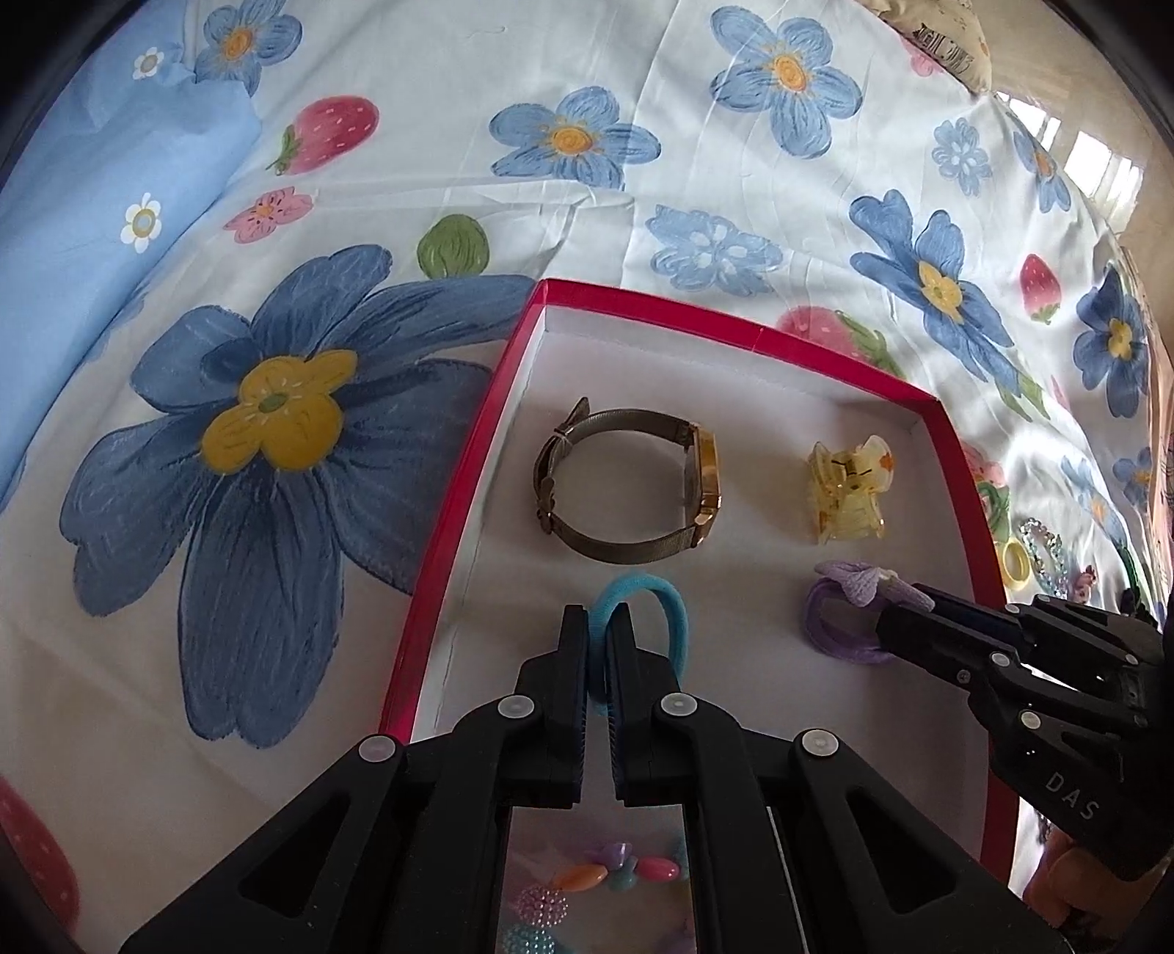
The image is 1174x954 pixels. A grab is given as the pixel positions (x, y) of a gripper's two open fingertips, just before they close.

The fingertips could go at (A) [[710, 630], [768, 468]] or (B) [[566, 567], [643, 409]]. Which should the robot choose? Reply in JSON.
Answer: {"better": "B", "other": "misses"}

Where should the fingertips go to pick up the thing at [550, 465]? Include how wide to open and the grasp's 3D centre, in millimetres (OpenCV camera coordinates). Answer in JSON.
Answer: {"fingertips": [[519, 442], [731, 522]], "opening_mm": 78, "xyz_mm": [10, -7, 151]}

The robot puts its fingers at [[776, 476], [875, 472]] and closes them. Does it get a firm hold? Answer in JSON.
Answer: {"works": true}

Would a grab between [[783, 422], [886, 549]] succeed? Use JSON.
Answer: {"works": false, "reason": "slips"}

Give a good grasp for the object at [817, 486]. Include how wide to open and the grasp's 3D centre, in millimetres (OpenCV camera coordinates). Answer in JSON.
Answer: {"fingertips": [[760, 500], [902, 497]], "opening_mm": 74, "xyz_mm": [95, -2, 158]}

